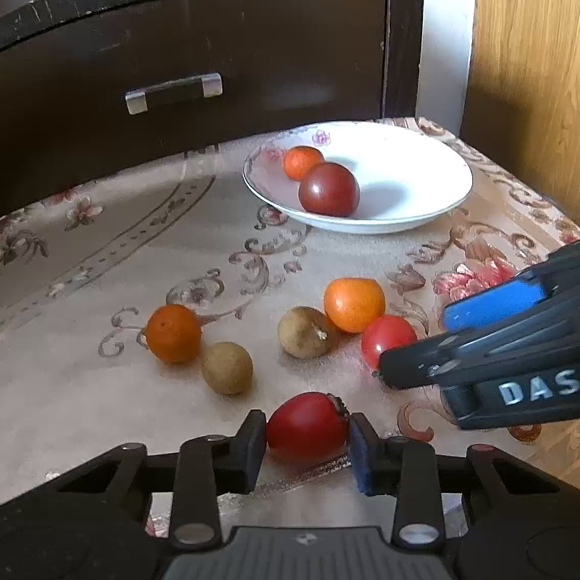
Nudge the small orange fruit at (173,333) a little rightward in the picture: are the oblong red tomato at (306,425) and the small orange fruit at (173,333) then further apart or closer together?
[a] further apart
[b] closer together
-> [b] closer together
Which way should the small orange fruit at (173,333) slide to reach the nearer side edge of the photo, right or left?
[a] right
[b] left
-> [b] left
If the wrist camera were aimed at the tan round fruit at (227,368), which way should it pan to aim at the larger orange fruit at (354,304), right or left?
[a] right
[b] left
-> [a] right
